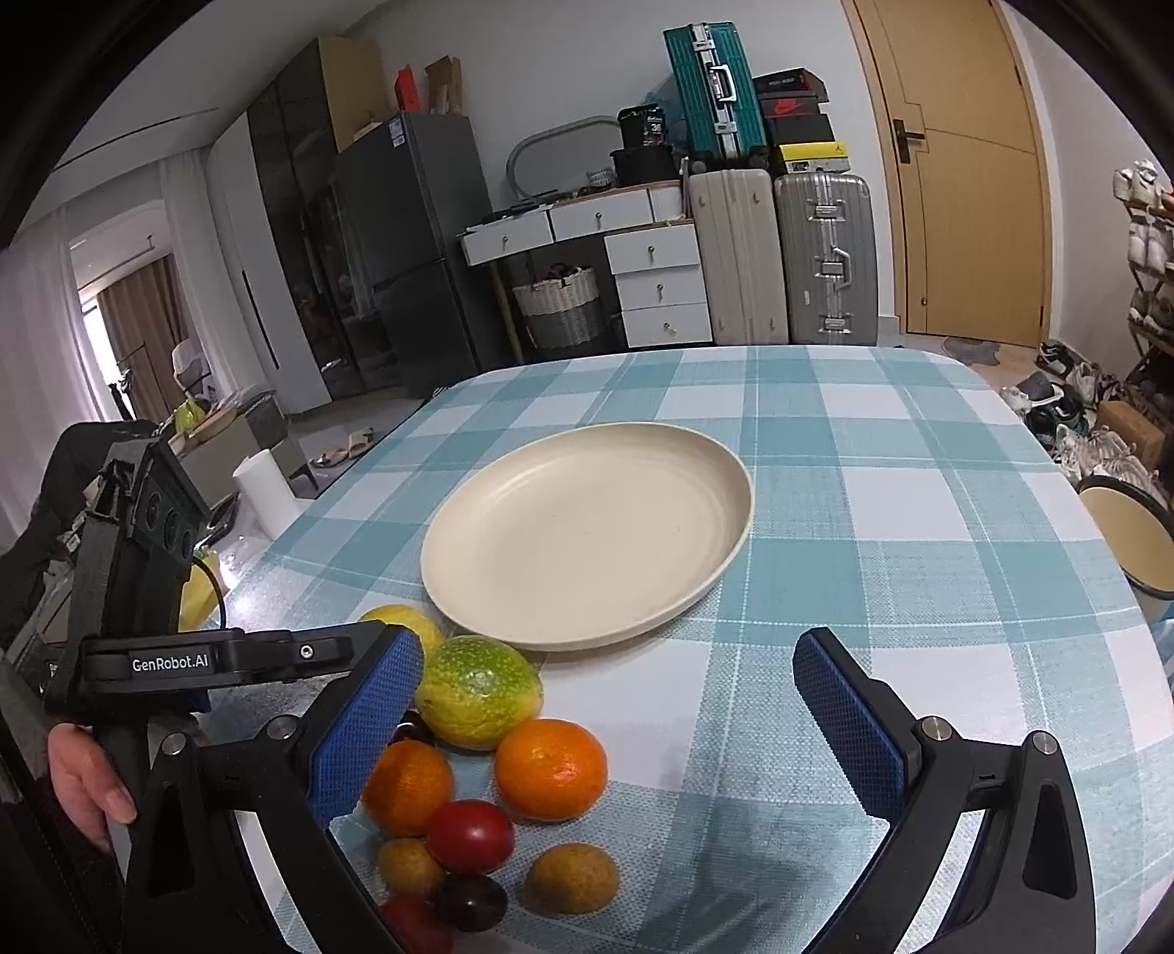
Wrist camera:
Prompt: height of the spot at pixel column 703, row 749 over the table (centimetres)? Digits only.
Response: 0

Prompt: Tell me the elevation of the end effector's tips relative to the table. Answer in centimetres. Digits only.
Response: 7

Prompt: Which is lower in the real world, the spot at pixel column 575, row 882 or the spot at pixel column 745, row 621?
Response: spot at pixel column 745, row 621

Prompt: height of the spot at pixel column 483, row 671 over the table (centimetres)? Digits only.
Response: 4

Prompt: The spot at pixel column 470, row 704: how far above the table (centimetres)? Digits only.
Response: 4

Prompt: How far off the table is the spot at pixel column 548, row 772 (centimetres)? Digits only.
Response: 3

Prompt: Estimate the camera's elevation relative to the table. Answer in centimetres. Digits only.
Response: 17

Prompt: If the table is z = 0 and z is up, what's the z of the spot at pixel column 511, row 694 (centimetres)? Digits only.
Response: 3

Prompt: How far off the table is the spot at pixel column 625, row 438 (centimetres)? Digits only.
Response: 2

